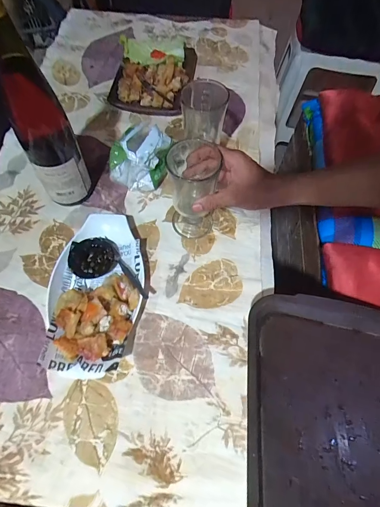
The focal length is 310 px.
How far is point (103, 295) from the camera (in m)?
0.413
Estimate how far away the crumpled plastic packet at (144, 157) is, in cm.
50.9
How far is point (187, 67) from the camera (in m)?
0.624
